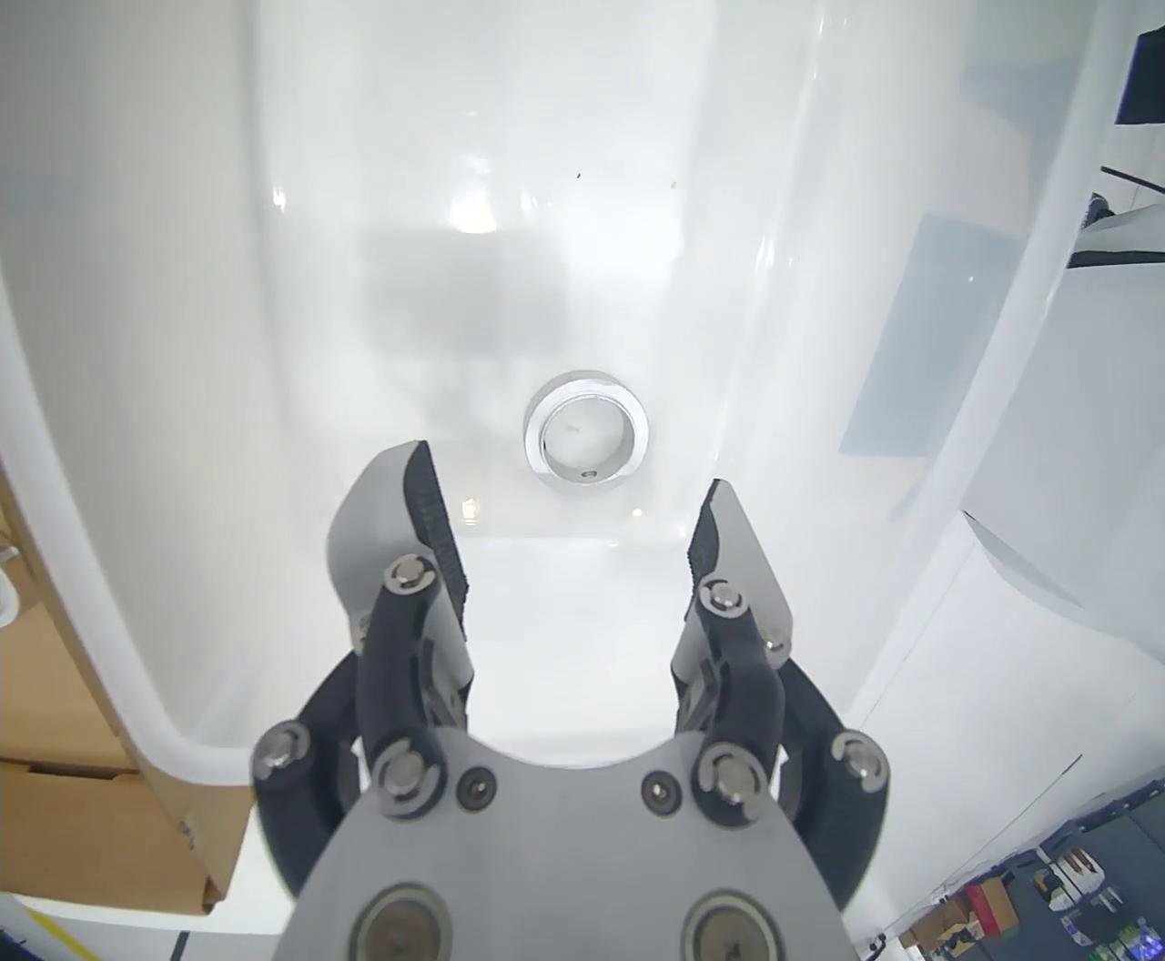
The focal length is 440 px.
Query: From this photo, how wide is the silver flanged hub near (584,421) (millimetres)?
Result: 50mm
Query: Tell me how far into the scene the silver flanged hub near (584,421) sits, measured from the camera. (Unit: millimetres)
Result: 178mm
